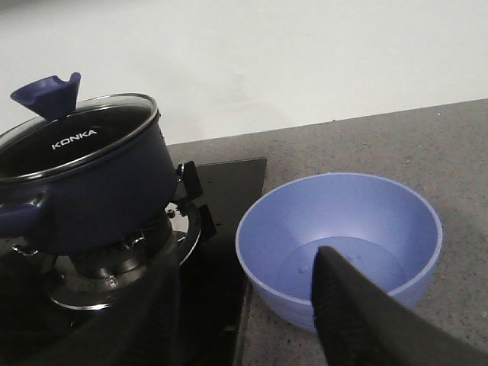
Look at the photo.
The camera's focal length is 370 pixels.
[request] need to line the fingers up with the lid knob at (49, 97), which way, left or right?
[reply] The lid knob at (49, 97)? left.
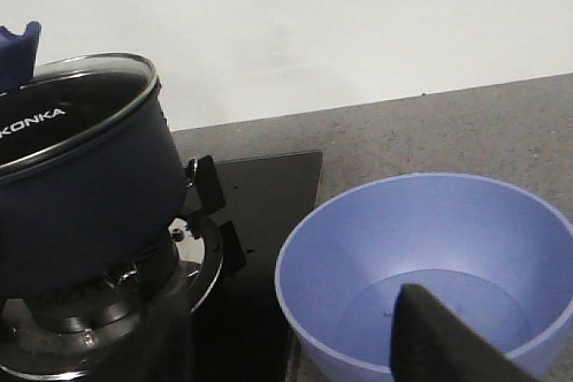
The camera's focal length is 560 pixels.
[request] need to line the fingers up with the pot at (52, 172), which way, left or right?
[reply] The pot at (52, 172)? left.
